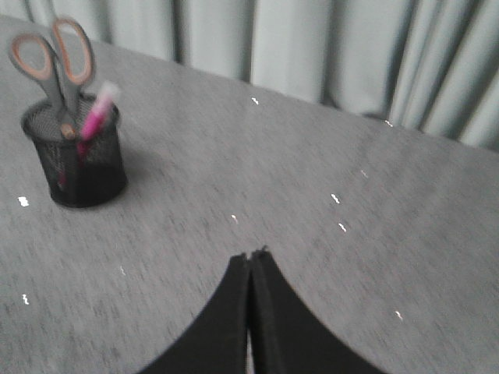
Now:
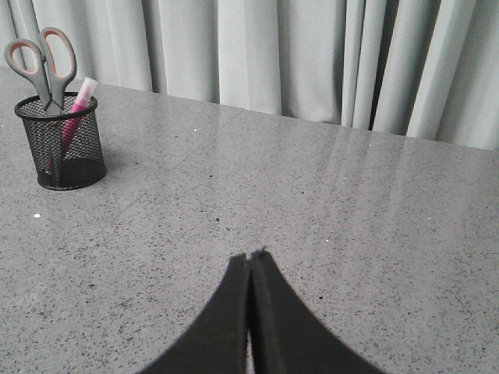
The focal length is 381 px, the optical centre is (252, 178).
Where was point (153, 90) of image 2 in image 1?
[177, 60]
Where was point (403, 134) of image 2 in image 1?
[457, 137]
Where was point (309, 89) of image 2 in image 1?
[357, 77]
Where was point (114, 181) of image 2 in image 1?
[136, 199]
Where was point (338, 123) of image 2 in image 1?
[385, 118]
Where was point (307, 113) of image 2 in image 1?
[351, 102]
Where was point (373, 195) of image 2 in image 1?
[430, 233]
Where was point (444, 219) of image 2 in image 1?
out of view
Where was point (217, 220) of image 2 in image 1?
hidden
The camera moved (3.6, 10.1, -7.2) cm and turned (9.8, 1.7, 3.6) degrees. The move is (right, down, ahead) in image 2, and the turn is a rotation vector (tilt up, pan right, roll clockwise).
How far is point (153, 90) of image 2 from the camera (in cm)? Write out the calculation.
Match in image 1: (177, 60)
Lens distortion: small
With the camera's turn undone = (177, 60) rotated by (-9.8, -1.7, -3.6) degrees = (163, 133)
Parallax in y = 133 - 90 = 43 px
Pixels from centre = 133 - 178 = -45 px
Depth = (focal length · move down - pixels from centre · move ahead) / parallax = (381 · 10.1 - (-45) · (-7.2)) / 43 = (3848.1 - 324) / 43 = 3524.1 / 43 = 82.0 cm
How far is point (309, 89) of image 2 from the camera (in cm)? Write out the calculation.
Match in image 1: (357, 77)
Lens distortion: small
With the camera's turn undone = (357, 77) rotated by (-9.8, -1.7, -3.6) degrees = (338, 139)
Parallax in y = 139 - 89 = 50 px
Pixels from centre = 139 - 178 = -39 px
Depth = (focal length · move down - pixels from centre · move ahead) / parallax = (381 · 10.1 - (-39) · (-7.2)) / 50 = (3848.1 - 280.8) / 50 = 3567.3 / 50 = 71.3 cm
